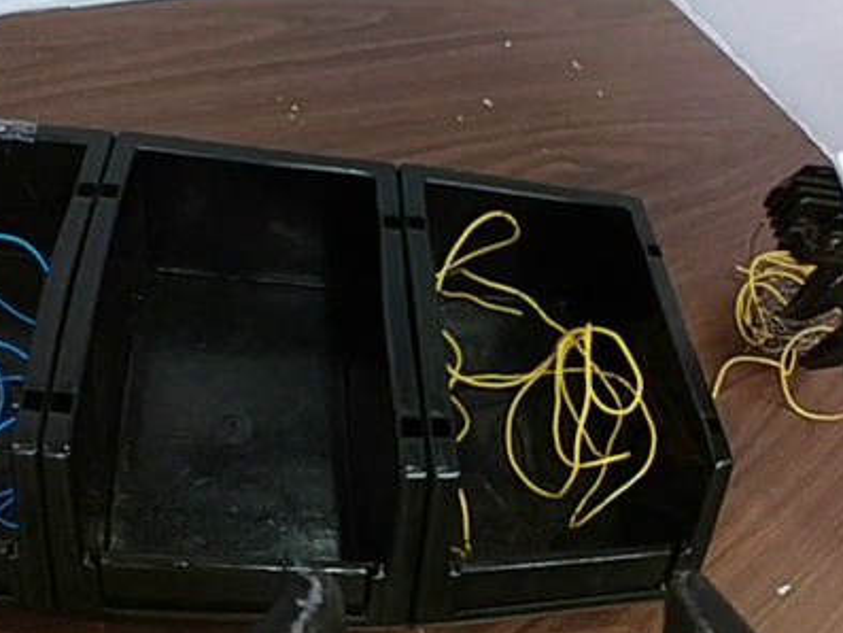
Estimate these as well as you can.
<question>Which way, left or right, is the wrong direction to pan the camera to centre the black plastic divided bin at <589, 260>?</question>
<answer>left</answer>
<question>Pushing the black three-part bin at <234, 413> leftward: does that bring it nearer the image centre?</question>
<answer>no</answer>
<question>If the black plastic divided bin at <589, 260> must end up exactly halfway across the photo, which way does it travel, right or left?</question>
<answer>left</answer>
